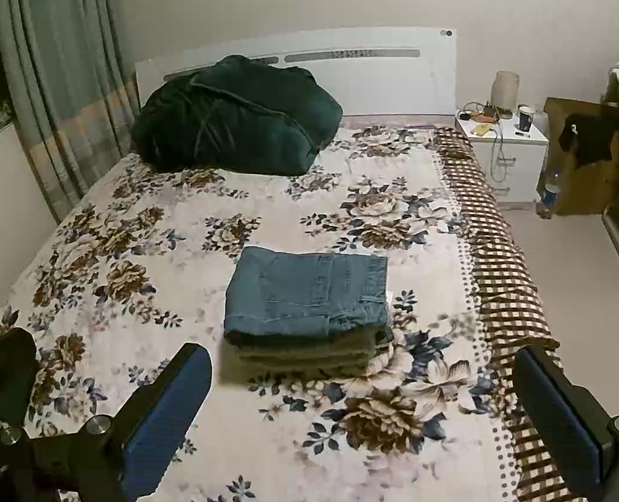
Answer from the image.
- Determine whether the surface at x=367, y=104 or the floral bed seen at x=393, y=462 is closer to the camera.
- That's the floral bed seen at x=393, y=462.
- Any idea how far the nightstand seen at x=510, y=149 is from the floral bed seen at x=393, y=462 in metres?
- Roughly 1.585 m.
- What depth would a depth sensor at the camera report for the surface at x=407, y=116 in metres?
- Close to 1.770 m.
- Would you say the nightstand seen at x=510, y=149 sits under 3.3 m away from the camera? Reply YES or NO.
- YES
